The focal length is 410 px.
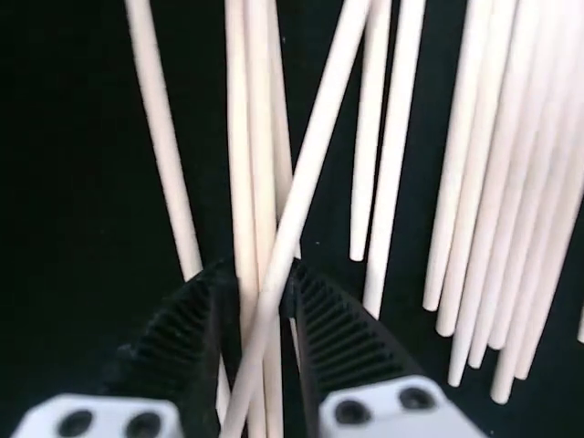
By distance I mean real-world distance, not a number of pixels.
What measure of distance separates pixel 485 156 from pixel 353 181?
38 mm

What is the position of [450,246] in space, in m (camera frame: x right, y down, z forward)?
(0.051, 0.011, 0.129)

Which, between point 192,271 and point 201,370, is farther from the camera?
point 192,271

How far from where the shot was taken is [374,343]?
0.304ft

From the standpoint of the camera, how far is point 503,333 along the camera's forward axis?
0.139 meters

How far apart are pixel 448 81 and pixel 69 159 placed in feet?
0.345

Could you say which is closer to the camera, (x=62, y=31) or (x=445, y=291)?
(x=62, y=31)

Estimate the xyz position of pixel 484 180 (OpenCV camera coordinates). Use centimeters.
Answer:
(5.8, -1.0, 12.2)

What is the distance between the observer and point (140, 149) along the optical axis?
11.5cm

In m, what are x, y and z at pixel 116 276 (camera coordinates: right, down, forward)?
(-0.053, 0.020, 0.129)

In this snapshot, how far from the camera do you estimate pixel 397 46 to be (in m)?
0.106

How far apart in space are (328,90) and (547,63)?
0.059 meters

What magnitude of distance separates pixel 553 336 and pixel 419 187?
75mm

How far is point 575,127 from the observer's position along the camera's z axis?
116 millimetres

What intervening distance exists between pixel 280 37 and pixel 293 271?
6.3 centimetres

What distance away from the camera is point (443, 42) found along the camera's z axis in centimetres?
10.7

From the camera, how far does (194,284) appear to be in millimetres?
111

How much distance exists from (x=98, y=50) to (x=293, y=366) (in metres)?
0.112

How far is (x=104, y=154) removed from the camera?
11.5cm

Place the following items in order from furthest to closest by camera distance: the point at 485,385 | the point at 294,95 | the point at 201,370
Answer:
the point at 485,385, the point at 294,95, the point at 201,370

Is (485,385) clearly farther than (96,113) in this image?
Yes

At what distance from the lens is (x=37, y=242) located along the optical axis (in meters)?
0.124

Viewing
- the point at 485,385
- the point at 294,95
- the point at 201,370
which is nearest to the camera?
the point at 201,370
